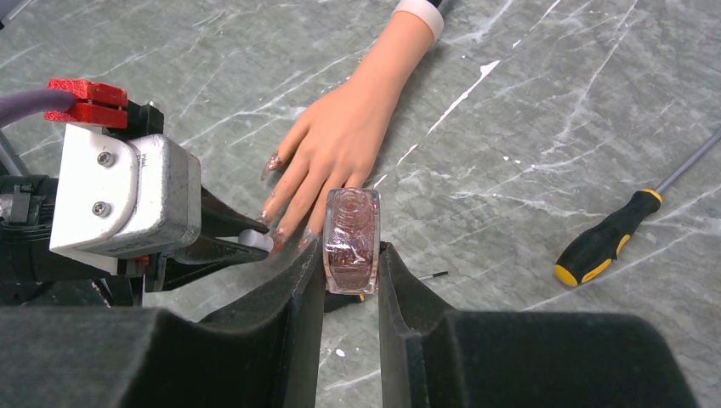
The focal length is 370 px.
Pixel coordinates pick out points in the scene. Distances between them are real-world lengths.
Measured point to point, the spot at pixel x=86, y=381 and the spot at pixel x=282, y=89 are 39 cm apart.
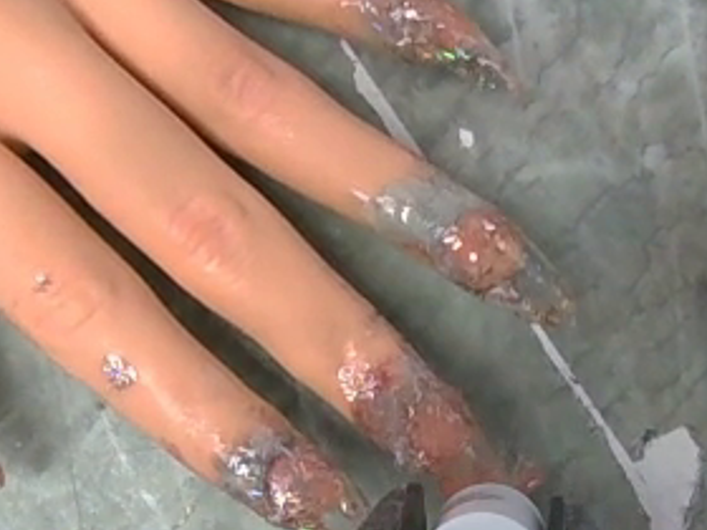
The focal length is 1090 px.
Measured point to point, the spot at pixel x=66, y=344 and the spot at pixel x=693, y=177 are 10 cm apart.
